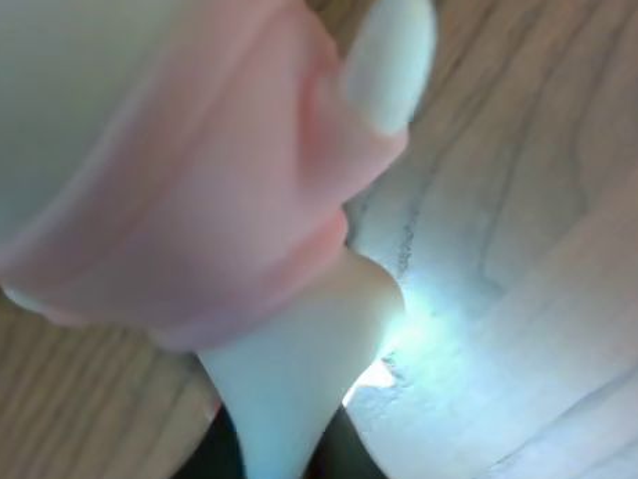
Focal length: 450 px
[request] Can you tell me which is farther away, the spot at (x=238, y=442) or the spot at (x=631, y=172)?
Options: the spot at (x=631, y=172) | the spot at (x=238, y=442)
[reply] the spot at (x=631, y=172)
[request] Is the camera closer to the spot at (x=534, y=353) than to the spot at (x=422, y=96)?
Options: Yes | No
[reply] No
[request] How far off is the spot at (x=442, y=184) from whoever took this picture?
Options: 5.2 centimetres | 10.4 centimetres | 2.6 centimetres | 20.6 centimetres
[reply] 10.4 centimetres
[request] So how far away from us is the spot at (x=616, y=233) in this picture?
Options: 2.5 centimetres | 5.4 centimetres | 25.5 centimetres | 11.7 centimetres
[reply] 11.7 centimetres
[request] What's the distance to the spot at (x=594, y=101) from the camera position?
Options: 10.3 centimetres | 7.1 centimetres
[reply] 10.3 centimetres
